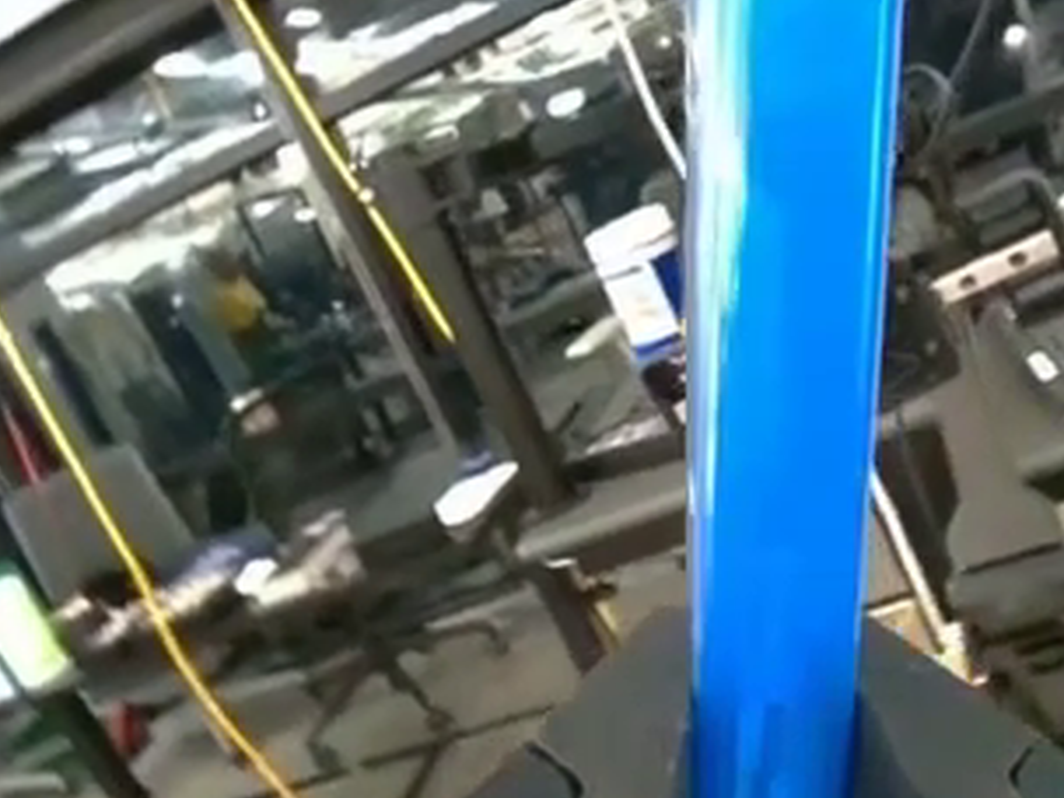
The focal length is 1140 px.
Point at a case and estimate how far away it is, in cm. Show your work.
Pixel: (771, 379)
Edges: (691, 443), (873, 445)
Span in the image = sqrt((873 - 691)**2 + (445 - 443)**2) = 182 px
Real span ~ 1.3 cm
Distance from the camera = focal length * real span / span in the image = 1140 * 1.3 / 182 = 8.1 cm
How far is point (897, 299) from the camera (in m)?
0.440
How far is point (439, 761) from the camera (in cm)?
306.5
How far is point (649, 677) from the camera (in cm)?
8.7
